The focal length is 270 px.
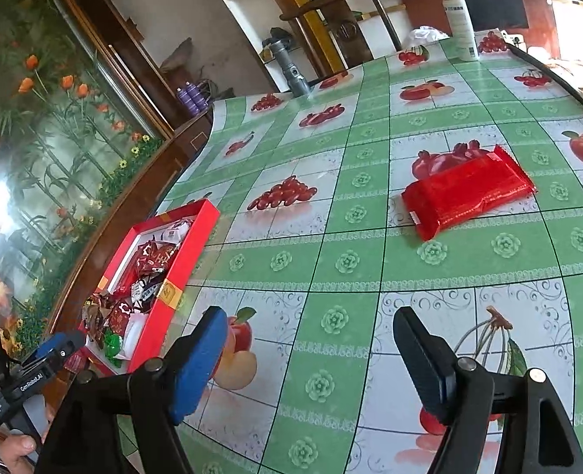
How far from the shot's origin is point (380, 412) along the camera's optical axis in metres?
0.128

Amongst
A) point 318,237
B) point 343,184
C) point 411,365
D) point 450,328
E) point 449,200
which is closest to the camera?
point 411,365

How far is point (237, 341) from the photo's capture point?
0.216 m

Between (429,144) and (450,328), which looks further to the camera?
(429,144)

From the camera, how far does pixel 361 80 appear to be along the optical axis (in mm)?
491

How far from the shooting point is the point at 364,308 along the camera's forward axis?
18.0 cm

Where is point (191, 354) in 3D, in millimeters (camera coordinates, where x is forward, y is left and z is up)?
(80, 34, -39)

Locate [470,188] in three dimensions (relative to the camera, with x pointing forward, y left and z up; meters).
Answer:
(0.177, -0.141, 0.039)

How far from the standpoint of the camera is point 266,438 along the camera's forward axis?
0.486ft

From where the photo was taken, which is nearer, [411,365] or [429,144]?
[411,365]

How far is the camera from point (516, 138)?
0.637 ft

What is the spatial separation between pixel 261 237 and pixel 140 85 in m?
1.698

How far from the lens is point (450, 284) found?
15.6 centimetres

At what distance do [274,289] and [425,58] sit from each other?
55.8 cm

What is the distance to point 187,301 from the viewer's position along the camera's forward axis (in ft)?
0.935

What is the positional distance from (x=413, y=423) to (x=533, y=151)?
10.37 inches

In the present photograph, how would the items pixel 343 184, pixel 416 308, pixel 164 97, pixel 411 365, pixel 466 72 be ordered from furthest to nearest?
pixel 164 97 → pixel 466 72 → pixel 343 184 → pixel 416 308 → pixel 411 365

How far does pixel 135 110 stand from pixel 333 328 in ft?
5.331

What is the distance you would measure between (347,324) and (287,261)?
0.090m

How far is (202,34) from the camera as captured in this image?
1.359 metres

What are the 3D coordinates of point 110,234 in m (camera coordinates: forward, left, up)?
(1.015, 0.821, 0.011)

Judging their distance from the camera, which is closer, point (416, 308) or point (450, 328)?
point (450, 328)

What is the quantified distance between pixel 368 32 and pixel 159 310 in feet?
5.438
